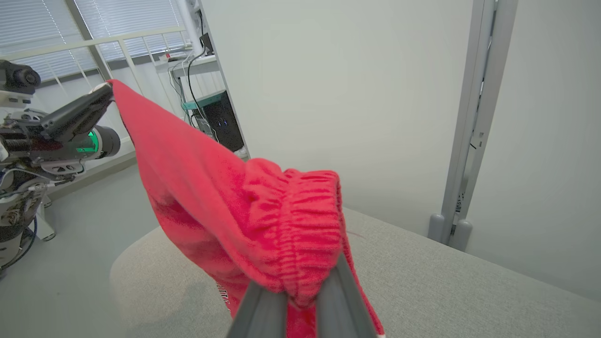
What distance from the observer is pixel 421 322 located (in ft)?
1.05

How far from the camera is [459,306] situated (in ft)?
1.09

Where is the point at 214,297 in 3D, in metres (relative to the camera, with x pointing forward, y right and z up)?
(0.417, -0.150, -0.227)

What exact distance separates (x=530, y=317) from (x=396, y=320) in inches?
7.48

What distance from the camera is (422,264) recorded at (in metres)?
0.41

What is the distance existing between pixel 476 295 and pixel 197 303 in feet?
1.52

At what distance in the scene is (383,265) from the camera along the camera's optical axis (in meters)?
0.41

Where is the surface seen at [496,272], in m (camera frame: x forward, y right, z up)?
(0.379, 0.336, -0.171)

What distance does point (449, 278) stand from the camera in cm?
37.7

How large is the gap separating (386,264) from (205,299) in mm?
332

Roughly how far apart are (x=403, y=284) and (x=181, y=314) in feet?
1.26

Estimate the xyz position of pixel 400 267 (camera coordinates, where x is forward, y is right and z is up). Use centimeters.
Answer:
(40.5, 18.1, -17.0)

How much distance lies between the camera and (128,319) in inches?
16.69

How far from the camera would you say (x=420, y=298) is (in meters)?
0.35

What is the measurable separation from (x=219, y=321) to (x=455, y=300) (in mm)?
372

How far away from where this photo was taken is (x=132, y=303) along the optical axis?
1.485 ft

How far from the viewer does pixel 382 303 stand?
34.9 centimetres

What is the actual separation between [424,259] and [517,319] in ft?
0.48
